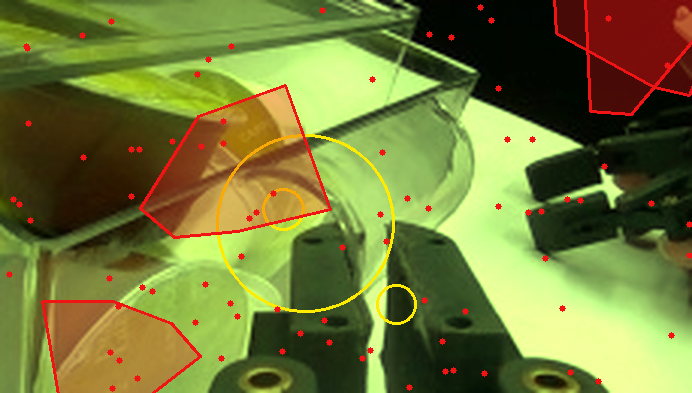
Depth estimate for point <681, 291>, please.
Point <681, 291> sits about 36.5 cm away.
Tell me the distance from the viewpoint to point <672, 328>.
That's 32.5 cm.
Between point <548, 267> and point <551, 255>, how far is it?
They're about 1.6 cm apart.
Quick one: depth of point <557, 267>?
Roughly 34.4 cm.
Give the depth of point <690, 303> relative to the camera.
Roughly 35.6 cm.
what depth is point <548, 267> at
Roughly 34.1 cm from the viewpoint.
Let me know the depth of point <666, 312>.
33.8 cm from the camera.
